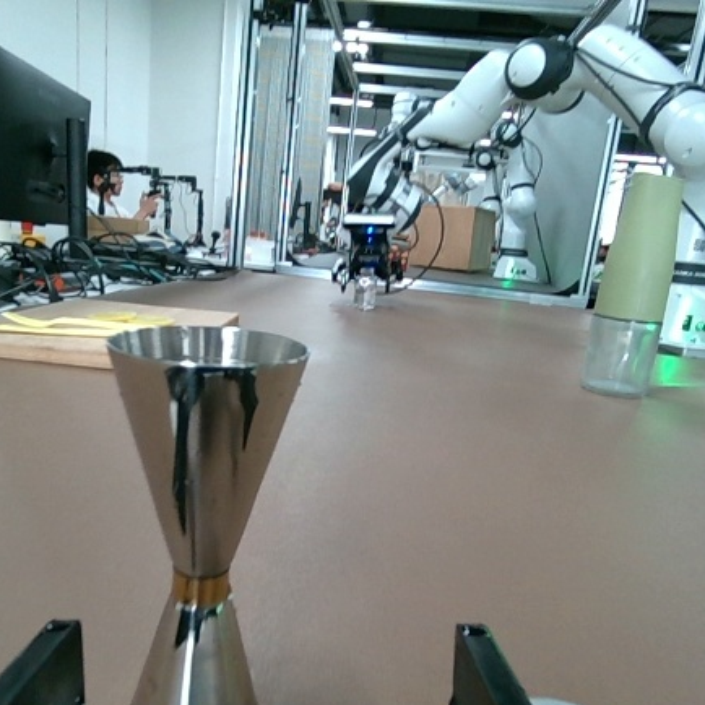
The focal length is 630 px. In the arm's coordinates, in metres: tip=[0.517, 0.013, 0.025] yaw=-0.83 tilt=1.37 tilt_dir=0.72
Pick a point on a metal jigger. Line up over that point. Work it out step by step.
Metal jigger: at (205, 390)
Spot straight below the gripper: (271, 634)
Error right in the image: about -0.016 m
Error up in the image: about -0.016 m (measured in the arm's xy plane; from this camera angle, the point appears above the landing spot)
Image right, in the arm's axes = (cos(yaw), sin(yaw)) = (cos(-0.83), sin(-0.83)) = (0.675, -0.738)
Image up, in the arm's axes = (-sin(yaw), cos(yaw)) = (0.738, 0.675)
Move = error right * image right + error up * image up = -0.016 * (0.675, -0.738) + (-0.016) * (0.738, 0.675) = (-0.023, 0.001) m
Target = tip + move = (0.517, 0.013) + (-0.023, 0.001) = (0.494, 0.014) m
Distance to move = sqrt((-0.023)^2 + 0.001^2) = 0.023 m
Lined up before moving (within 0.02 m)? 0.023 >= 0.02, so no
